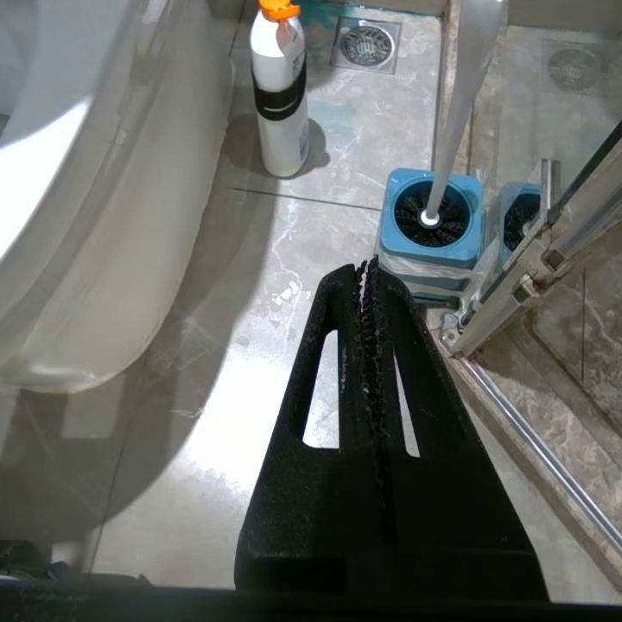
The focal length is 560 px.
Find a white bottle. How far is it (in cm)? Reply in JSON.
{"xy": [277, 44], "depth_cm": 53.1}
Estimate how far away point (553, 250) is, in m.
0.380
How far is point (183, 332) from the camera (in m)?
0.691
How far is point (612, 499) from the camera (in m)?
0.562
